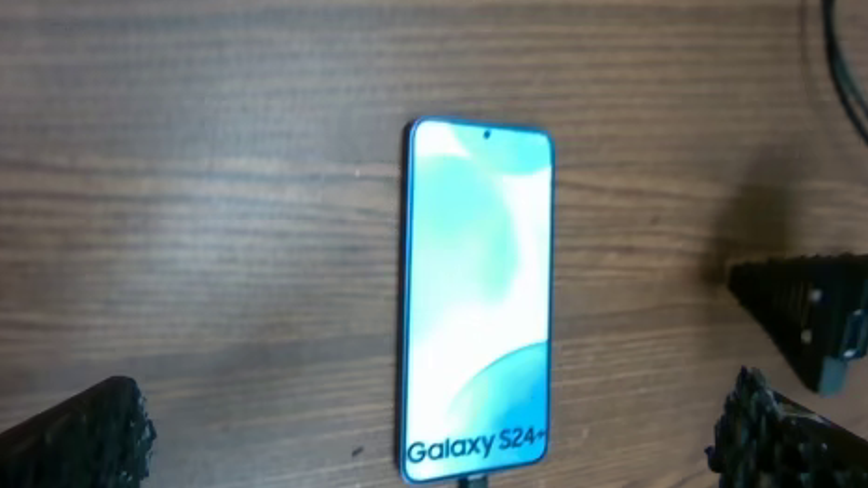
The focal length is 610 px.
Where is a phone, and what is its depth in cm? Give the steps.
Pixel: (477, 218)
Endpoints: (473, 473), (480, 123)
Size in pixels = √((480 - 473)² + (473 - 123)²) = 350 px
Actual size ≈ 15.7 cm
Depth = focal length × actual size / size in pixels = 610 × 15.7 / 350 = 27.4 cm
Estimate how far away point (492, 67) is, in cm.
29.0
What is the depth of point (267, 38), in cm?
24.3
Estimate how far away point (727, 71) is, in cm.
36.4
